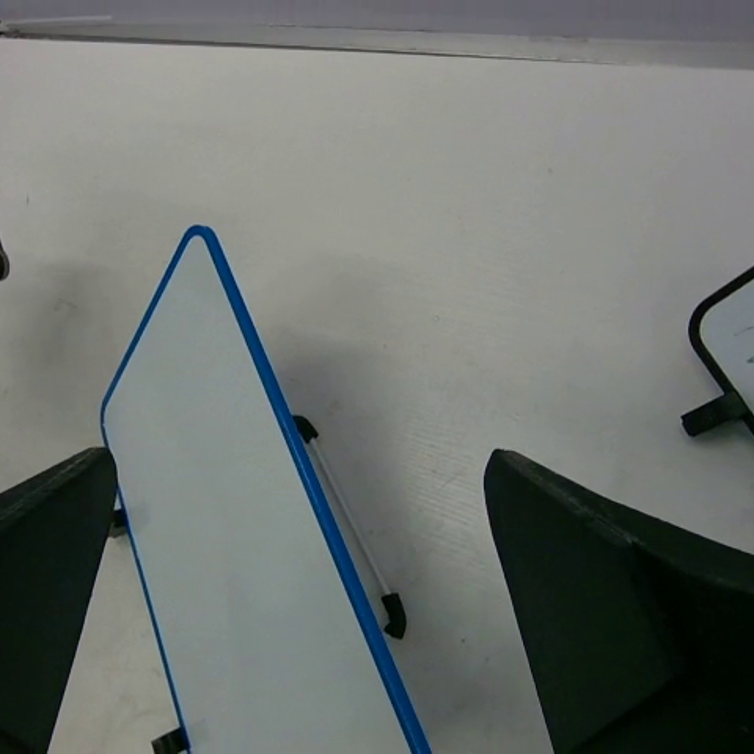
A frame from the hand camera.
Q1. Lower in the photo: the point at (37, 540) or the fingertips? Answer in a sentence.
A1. In the photo, the point at (37, 540) appears lower than the fingertips.

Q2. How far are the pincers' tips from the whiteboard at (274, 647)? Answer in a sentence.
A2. The gap from the gripper tips to the whiteboard at (274, 647) is around 17.9cm.

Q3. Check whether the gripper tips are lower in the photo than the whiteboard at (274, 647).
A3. No.

